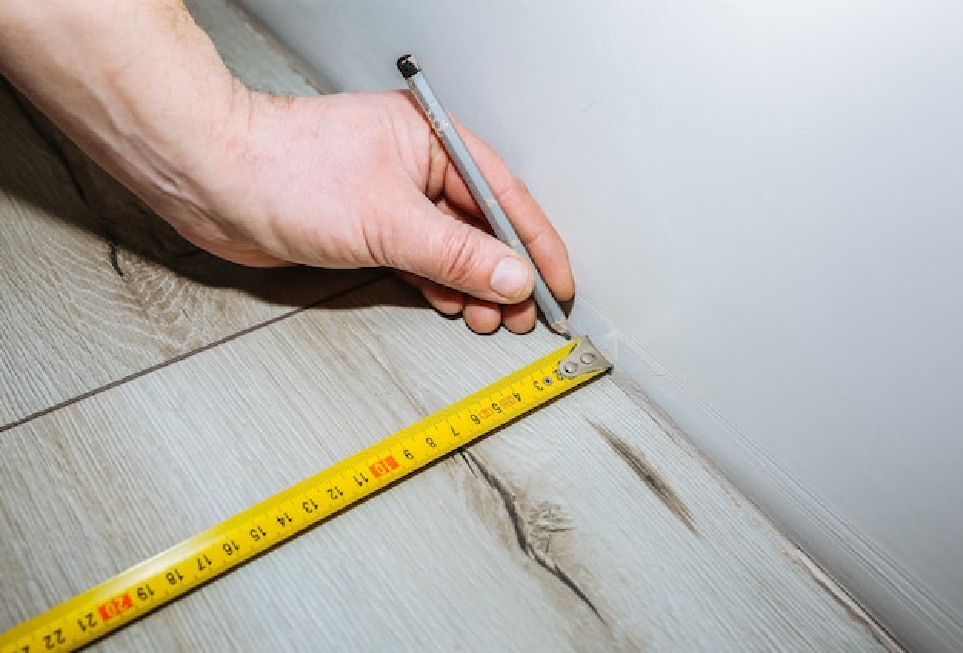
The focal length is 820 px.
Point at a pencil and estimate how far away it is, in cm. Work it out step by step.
Location: (479, 183)
Edge pixels: (402, 57), (568, 337)
Size in the image = √((568 − 402)² + (337 − 57)²) = 326 px
Actual size ≈ 12.8 cm
Depth = focal length × actual size / size in the image = 820 × 12.8 / 326 = 32.2 cm
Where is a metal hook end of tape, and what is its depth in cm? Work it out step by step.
Location: (583, 360)
Edge pixels: (559, 367), (602, 355)
Size in the image = √((602 − 559)² + (367 − 355)²) = 45 px
Actual size ≈ 1.8 cm
Depth = focal length × actual size / size in the image = 820 × 1.8 / 45 = 32.8 cm
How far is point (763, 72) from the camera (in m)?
0.25
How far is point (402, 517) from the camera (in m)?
0.29
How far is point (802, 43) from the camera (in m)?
0.23
